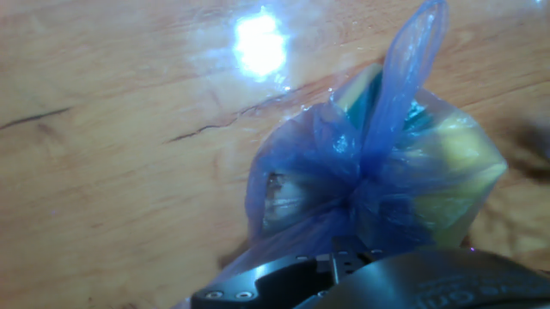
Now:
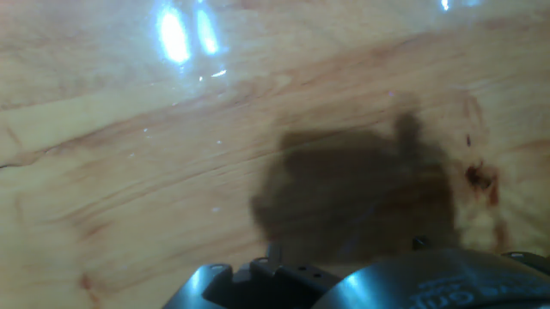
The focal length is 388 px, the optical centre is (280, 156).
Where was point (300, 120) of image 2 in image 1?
[481, 76]
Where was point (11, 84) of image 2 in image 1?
[216, 50]
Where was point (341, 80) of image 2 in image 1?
[523, 34]
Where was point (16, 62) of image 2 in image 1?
[221, 29]
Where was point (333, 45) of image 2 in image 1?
out of view
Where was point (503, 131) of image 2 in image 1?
out of view
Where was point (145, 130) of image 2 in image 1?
[332, 90]
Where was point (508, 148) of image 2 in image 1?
out of view
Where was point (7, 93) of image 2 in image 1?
[212, 58]
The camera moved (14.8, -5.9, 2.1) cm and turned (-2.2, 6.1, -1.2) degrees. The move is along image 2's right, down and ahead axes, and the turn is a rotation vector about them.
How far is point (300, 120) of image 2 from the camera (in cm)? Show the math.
Match in image 1: (481, 76)
Lens distortion: small
Corrected for the turn = (481, 76) rotated by (2.2, -6.1, 1.2) degrees = (434, 68)
Disparity in x = 434 − 300 = 134 px
Pixels from centre = 434 − 280 = 154 px
Depth = (focal length × move right − pixels from centre × move ahead) ÷ disparity = (388 × 14.8 − 154 × 2.1) ÷ 134 = (5742.4 − 323.4) ÷ 134 = 5419 ÷ 134 = 40.4 cm
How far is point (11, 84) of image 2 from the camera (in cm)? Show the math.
Match in image 1: (216, 50)
Lens distortion: small
Corrected for the turn = (216, 50) rotated by (2.2, -6.1, 1.2) degrees = (174, 29)
Disparity in x = 174 − 11 = 163 px
Pixels from centre = 174 − 280 = -106 px
Depth = (focal length × move right − pixels from centre × move ahead) ÷ disparity = (388 × 14.8 − (-106) × 2.1) ÷ 163 = (5742.4 − (-222.6)) ÷ 163 = 5965 ÷ 163 = 36.6 cm
